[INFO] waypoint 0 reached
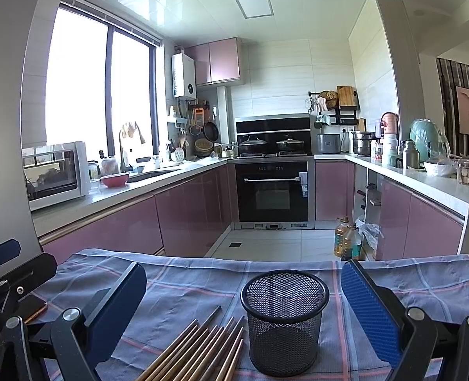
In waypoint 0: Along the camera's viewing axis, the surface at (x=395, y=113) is 1.4m out.
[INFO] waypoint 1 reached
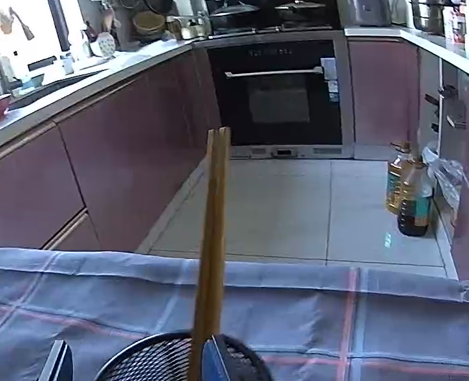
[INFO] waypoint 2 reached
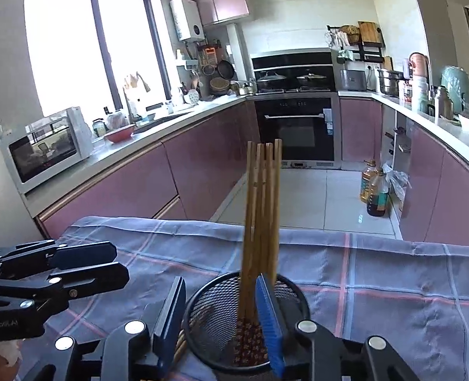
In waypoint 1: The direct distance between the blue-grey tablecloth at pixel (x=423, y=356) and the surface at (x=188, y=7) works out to 2.8m.
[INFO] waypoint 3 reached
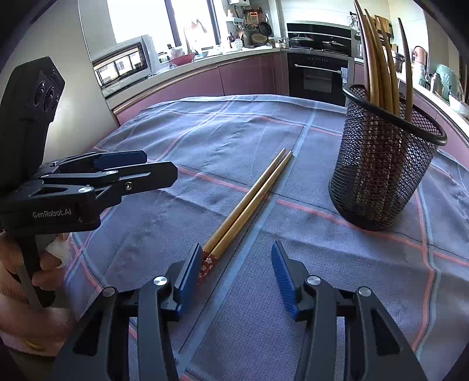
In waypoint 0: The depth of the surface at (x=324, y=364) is 0.2m.
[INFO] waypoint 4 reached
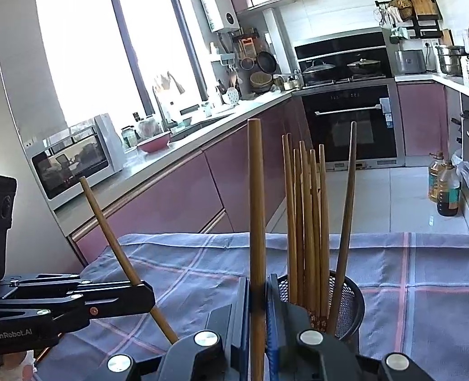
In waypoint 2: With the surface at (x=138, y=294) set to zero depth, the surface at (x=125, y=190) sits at 0.6m.
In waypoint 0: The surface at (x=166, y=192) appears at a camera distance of 1.4m.
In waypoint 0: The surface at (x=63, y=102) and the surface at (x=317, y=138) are 2.4m apart.
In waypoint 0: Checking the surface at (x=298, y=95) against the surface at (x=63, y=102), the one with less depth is the surface at (x=63, y=102).
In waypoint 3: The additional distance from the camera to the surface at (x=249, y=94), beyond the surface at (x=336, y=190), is 1.2m.
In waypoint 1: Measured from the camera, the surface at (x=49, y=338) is 0.3m away.
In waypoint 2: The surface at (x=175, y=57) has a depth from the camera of 2.1m.
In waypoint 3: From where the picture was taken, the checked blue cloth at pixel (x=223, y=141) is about 0.2m away.
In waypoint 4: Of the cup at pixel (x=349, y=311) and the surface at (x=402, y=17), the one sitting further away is the surface at (x=402, y=17).
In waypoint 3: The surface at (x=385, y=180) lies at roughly 0.1m from the camera.
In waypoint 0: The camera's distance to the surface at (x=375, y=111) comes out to 2.0m.
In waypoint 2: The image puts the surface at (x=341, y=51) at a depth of 2.1m.
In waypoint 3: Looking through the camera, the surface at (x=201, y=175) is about 0.2m away.
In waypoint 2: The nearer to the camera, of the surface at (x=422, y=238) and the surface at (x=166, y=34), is the surface at (x=422, y=238).
